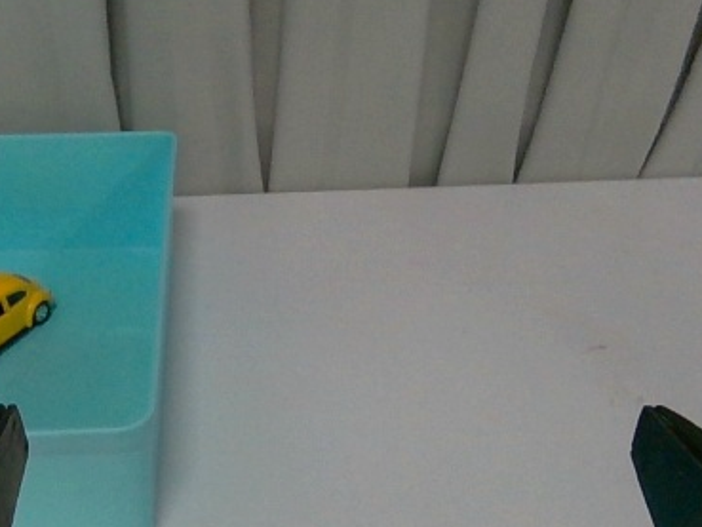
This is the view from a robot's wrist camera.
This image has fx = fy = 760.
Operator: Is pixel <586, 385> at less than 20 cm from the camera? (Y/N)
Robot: N.
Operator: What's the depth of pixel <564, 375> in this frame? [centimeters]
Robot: Around 51 cm.
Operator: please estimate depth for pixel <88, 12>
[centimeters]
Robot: Estimated at 53 cm.
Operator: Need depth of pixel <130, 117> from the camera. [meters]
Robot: Its depth is about 0.59 m.
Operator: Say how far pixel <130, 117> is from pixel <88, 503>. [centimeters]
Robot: Around 36 cm, point to point.
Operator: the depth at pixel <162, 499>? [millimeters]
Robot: Depth: 394 mm.
